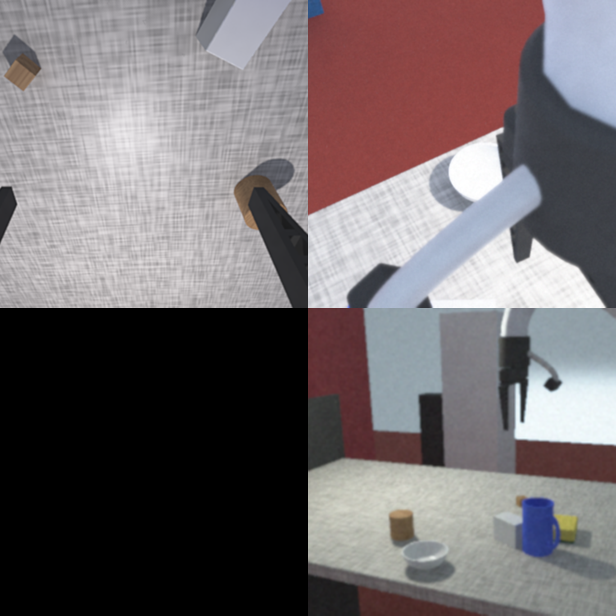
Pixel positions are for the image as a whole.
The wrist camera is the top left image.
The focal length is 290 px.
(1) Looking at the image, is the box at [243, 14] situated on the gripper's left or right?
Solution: right
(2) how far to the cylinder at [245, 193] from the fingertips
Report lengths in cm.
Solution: 33.1 centimetres
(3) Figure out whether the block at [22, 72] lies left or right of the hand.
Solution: left
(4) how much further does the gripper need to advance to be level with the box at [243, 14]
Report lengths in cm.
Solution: 18.7 centimetres
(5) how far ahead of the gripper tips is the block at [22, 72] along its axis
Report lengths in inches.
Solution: 8.6 inches
